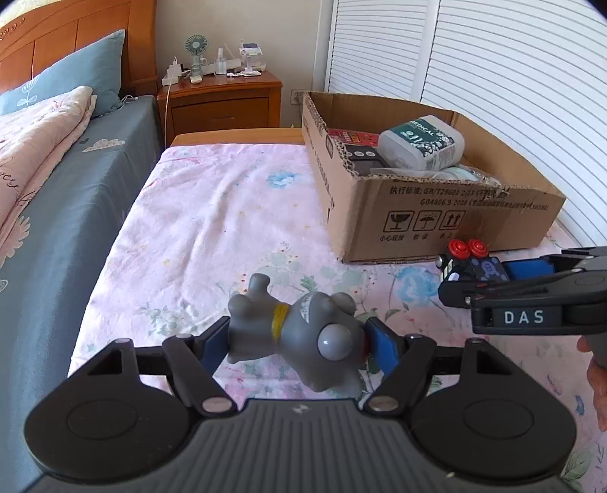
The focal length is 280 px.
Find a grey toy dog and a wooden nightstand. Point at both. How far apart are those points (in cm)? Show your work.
Grey toy dog: pixel (317, 334), depth ≈ 12.0 cm
Wooden nightstand: pixel (220, 103), depth ≈ 92.1 cm
Gap in the image plane ≈ 67.3 cm
Depth gap = 92.1 − 12.0 = 80.1 cm
Straight-line distance = √(gap in the image plane² + depth gap²) = √(67.3² + 80.1²) = 104.6 cm
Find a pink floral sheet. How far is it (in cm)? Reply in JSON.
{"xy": [218, 214], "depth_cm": 24.8}
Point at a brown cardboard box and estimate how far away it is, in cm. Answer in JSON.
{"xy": [376, 218], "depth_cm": 18.0}
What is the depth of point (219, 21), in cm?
94.1
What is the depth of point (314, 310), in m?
0.125
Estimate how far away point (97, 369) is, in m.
0.066
